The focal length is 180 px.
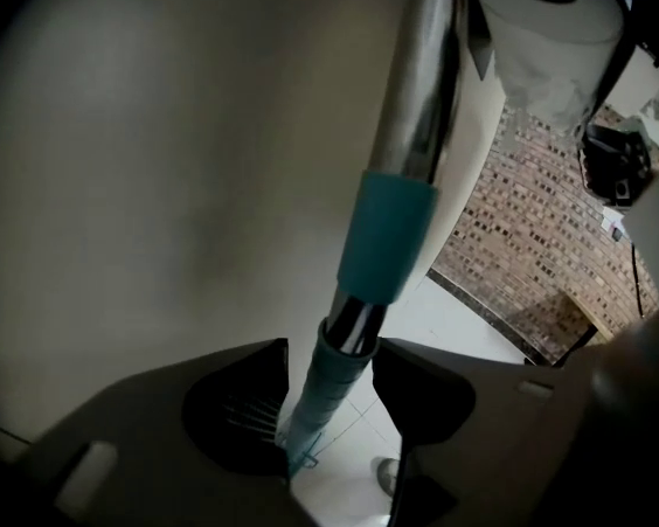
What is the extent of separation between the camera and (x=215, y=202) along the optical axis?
96 mm

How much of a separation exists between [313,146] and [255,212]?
6.1 cm

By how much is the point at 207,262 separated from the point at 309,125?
119mm

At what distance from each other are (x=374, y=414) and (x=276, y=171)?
104.5 centimetres

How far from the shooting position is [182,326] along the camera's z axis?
13.2 centimetres

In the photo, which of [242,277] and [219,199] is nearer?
[219,199]

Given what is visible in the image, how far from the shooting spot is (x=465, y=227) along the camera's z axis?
5.022ft

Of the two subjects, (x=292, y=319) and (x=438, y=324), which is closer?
(x=292, y=319)

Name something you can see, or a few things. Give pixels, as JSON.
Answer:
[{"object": "teal sleeve", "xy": [387, 235]}, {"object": "brick wall", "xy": [542, 235]}, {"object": "mop handle", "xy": [407, 106]}]

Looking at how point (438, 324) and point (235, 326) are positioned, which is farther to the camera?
point (438, 324)

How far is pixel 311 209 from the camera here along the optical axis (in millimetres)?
139

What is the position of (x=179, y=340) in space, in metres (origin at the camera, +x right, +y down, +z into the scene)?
(-0.148, 0.079, 0.138)

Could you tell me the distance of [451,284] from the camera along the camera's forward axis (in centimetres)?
175.5

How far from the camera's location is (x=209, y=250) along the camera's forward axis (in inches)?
4.38

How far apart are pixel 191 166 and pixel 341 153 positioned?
103 millimetres

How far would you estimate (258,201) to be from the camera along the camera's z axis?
11.1 centimetres

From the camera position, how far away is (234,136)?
3.08 inches

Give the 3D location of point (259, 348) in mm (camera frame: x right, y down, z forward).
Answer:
(-32, 40, 75)
